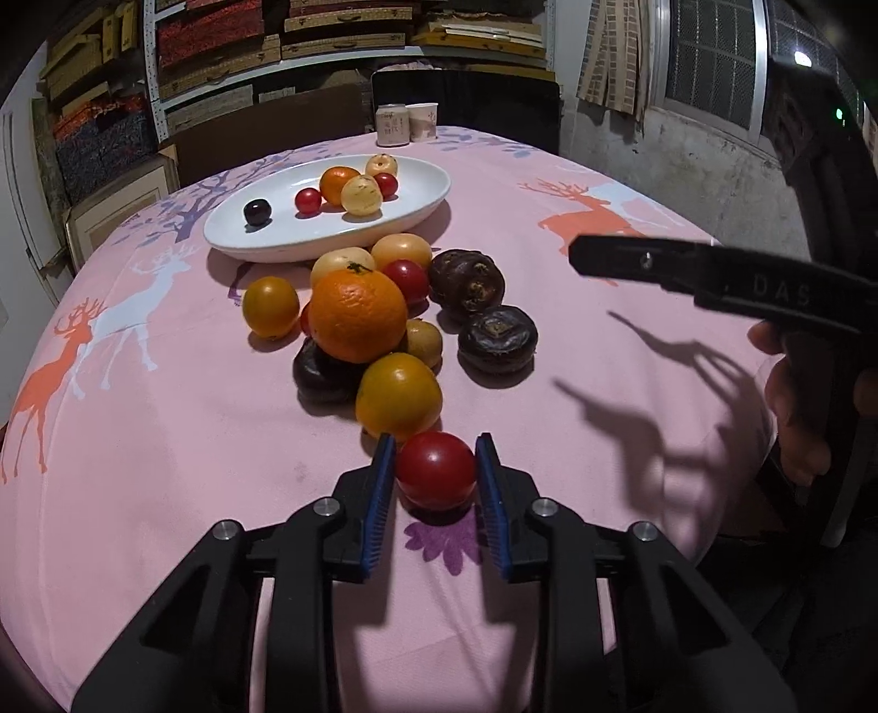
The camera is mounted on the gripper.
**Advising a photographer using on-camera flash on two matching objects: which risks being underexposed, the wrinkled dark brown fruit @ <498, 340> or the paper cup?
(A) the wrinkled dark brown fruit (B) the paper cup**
(B) the paper cup

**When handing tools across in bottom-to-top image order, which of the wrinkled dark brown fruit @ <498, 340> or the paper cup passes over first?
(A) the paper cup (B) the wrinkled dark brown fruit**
(B) the wrinkled dark brown fruit

